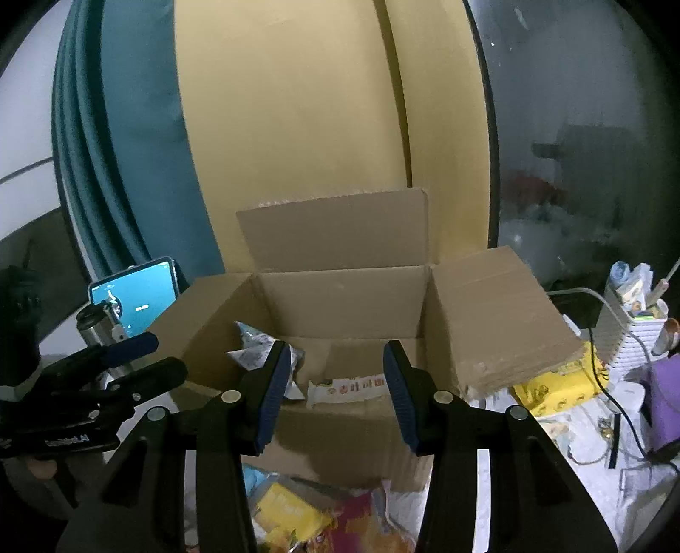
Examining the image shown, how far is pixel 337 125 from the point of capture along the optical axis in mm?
276

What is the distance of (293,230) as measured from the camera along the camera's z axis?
0.355 meters

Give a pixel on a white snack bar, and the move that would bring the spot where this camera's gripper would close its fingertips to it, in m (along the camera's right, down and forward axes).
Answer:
(346,389), offset (0.010, 0.101, 0.171)

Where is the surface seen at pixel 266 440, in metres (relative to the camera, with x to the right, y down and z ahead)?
(-0.022, 0.051, 0.069)

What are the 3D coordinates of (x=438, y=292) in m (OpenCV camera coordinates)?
(0.116, 0.017, 0.286)

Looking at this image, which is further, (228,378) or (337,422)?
(228,378)

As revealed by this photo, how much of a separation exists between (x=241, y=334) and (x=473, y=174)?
363mm

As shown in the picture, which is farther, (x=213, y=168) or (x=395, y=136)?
(x=213, y=168)

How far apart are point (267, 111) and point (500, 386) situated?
1.224 ft

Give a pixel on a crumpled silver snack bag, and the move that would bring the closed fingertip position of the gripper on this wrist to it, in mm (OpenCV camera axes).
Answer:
[255, 350], offset (-101, 53, 172)

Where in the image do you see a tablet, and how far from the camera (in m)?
(135, 298), 0.429 m

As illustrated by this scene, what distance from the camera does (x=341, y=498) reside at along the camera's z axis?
184 millimetres

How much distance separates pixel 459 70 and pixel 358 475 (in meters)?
0.399

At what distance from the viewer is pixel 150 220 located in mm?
423

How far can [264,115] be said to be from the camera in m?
0.277

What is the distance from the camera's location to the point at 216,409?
0.220 feet

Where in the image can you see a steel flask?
(96,326)

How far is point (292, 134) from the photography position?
11.31 inches

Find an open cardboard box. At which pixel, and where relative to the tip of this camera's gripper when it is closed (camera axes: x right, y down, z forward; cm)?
[348, 293], offset (1.5, -1.2, 26.4)

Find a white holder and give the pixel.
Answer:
(640, 332)

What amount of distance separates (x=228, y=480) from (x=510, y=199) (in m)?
0.589

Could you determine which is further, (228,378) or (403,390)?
(228,378)

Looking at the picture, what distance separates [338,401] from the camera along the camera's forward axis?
0.284 meters
